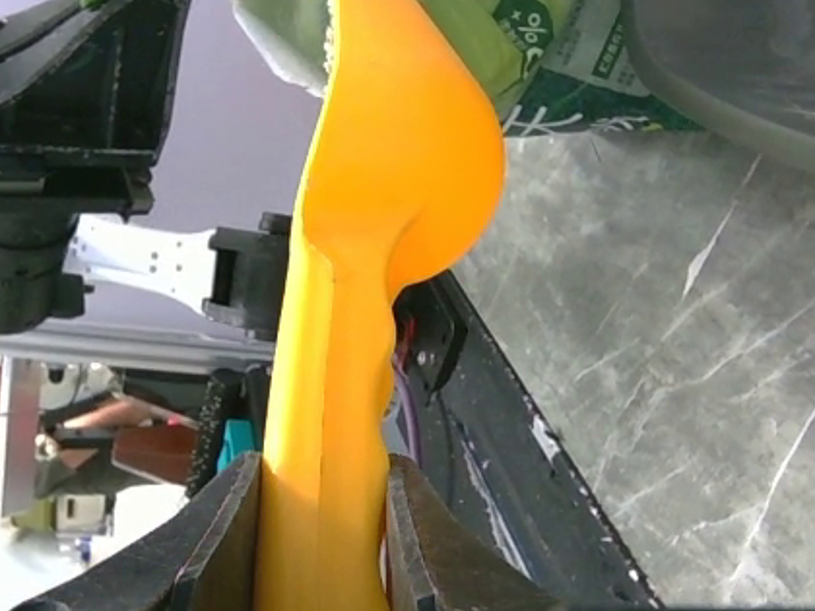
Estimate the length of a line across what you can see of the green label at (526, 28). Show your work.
Physical size ≈ 1.7 cm
Edges: (508, 37), (550, 17)
Apparent size = sqrt((550 - 508)^2 + (37 - 17)^2) = 47 px
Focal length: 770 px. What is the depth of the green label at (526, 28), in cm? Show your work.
Distance = focal length * physical size / apparent size = 770 * 1.7 / 47 = 27.9 cm
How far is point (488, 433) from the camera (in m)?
0.460
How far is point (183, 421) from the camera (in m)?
0.974
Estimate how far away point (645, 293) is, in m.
0.338
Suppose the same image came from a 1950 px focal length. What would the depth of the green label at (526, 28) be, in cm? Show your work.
Distance = focal length * physical size / apparent size = 1950 * 1.7 / 47 = 70.5 cm
